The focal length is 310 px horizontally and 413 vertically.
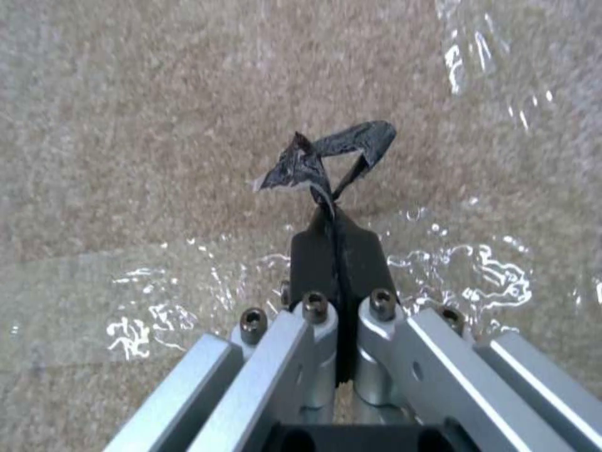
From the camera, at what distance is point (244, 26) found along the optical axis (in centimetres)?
17.4

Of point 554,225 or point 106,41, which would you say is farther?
point 106,41

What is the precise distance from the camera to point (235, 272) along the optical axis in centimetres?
14.6

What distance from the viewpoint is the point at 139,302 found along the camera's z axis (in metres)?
0.15

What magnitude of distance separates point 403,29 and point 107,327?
0.19 meters

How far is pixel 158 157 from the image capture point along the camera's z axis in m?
0.17

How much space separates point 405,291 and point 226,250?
8.4 cm

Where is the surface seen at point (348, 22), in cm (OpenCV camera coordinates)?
(2.5, -8.2, 16.4)

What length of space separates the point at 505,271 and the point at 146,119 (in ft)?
0.62

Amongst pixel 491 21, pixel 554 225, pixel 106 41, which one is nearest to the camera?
pixel 554 225

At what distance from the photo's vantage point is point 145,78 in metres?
0.18

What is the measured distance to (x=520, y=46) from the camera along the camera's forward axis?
0.15m

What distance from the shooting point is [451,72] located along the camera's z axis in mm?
149

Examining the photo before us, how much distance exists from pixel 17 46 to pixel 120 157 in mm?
107

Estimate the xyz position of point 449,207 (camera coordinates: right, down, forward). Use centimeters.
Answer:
(6.6, -0.6, 13.6)

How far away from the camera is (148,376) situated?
0.468 feet

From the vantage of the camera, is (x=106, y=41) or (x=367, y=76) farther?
(x=106, y=41)

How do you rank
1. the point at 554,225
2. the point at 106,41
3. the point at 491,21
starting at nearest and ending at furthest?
the point at 554,225
the point at 491,21
the point at 106,41

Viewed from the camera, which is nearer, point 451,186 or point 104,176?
point 451,186

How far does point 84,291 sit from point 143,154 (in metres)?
0.06

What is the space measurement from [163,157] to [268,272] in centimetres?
7.7

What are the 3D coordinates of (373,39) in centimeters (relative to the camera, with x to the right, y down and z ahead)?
(3.8, -7.3, 15.9)

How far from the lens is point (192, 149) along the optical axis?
0.16 metres
